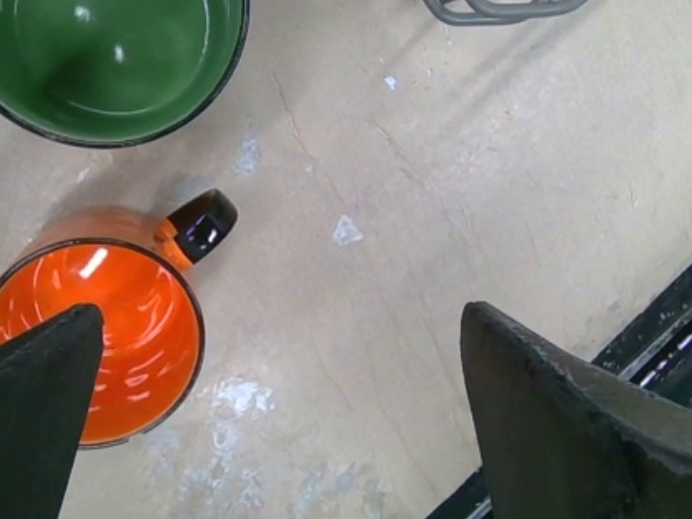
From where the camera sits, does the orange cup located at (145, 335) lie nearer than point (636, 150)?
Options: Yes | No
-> Yes
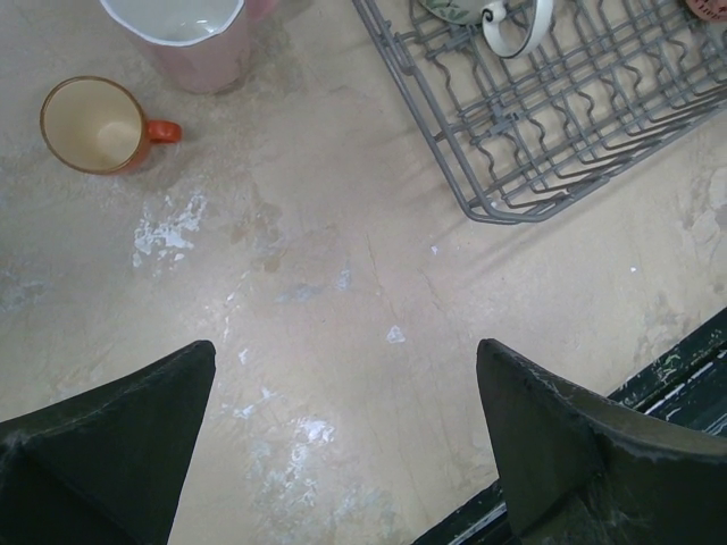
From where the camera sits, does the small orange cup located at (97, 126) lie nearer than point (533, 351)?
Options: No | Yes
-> Yes
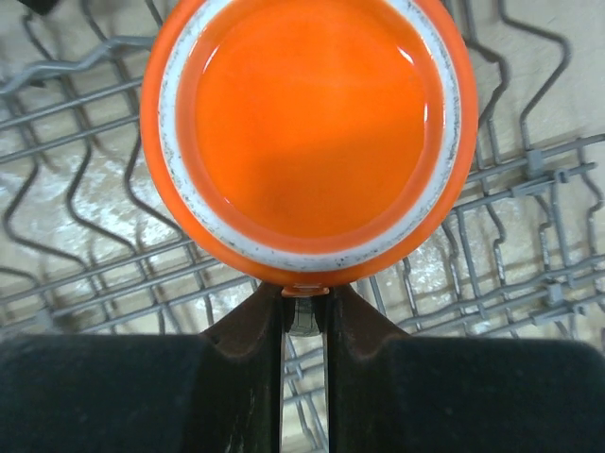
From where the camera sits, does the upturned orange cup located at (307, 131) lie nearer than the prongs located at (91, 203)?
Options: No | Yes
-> Yes
